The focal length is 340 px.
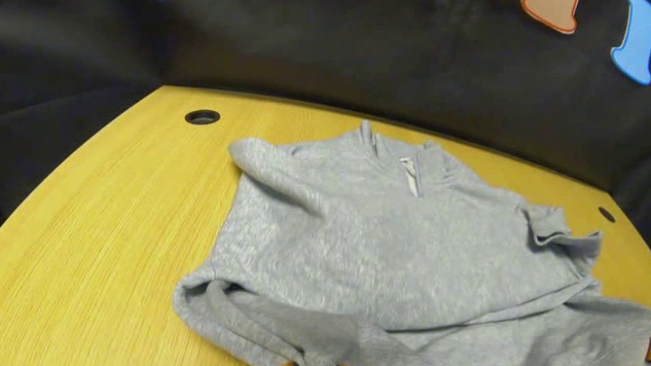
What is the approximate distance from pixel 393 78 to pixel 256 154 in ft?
1.03

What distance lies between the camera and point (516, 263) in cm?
28.7

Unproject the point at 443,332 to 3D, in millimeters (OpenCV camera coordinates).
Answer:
(94, 128, 218)

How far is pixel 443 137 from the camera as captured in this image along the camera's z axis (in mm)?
609

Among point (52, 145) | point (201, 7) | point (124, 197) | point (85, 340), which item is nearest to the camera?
point (85, 340)

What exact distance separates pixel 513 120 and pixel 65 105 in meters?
0.83

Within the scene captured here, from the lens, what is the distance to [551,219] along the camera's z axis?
1.120 ft

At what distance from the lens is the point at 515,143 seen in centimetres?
58.1

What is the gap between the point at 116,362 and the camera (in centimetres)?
16.5

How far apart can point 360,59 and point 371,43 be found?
0.116ft

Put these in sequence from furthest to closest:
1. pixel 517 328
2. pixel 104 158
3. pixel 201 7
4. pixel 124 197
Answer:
pixel 201 7
pixel 104 158
pixel 124 197
pixel 517 328

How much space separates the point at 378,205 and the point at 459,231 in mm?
93

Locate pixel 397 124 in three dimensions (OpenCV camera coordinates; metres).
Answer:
(0.133, -0.126, 0.596)

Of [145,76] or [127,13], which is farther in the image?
[145,76]

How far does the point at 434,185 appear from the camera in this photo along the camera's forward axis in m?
0.41

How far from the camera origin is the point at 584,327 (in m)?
0.23

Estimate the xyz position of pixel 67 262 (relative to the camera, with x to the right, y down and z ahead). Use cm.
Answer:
(-23.5, 7.0, 22.3)

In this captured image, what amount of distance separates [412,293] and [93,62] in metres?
0.62

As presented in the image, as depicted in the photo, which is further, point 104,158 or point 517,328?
point 104,158

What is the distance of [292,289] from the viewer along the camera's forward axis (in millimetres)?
223

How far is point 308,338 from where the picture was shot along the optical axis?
0.17 metres

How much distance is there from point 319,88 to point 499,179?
360 millimetres
